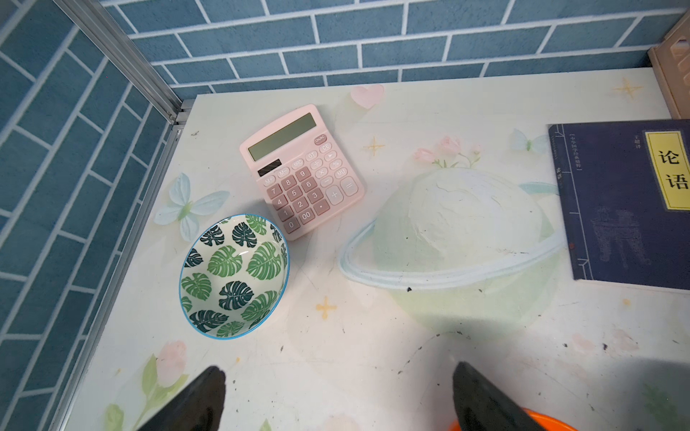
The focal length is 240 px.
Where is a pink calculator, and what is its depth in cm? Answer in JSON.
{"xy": [307, 180], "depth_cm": 31.3}
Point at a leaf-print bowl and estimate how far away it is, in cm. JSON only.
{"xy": [235, 270], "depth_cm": 29.7}
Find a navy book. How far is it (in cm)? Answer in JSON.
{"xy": [621, 163], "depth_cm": 27.3}
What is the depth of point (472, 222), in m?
0.282
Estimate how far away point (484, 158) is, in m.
0.309
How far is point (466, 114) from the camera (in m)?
0.337
